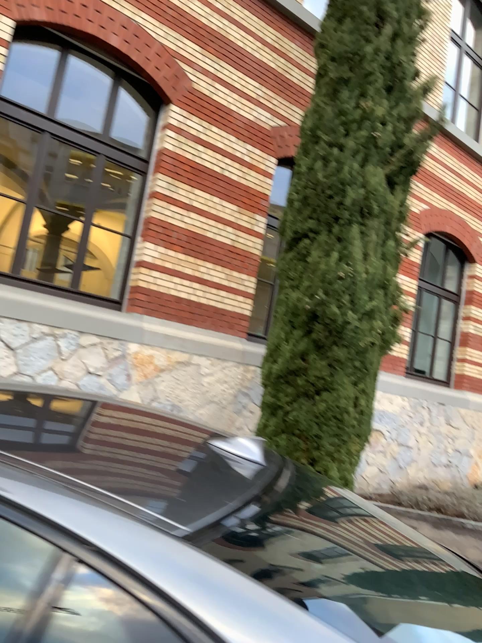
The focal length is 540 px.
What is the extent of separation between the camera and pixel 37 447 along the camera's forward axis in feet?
3.44

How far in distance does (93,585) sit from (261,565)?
27cm

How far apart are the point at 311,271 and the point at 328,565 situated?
3893 millimetres

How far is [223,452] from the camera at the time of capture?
1.37 meters

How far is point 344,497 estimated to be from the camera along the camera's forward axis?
57.9 inches

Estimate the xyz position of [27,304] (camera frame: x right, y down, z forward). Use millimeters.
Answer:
(-1983, -99, 4996)

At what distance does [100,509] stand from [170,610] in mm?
204

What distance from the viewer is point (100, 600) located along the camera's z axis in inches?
30.7

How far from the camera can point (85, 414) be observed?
4.15ft

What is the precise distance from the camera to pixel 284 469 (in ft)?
4.52

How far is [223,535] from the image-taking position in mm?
936

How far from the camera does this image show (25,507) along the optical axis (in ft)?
2.82

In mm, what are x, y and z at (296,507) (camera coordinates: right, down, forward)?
(129, 445, 1235)

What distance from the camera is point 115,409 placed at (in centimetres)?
138

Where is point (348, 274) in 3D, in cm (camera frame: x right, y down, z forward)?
(101, -38, 497)
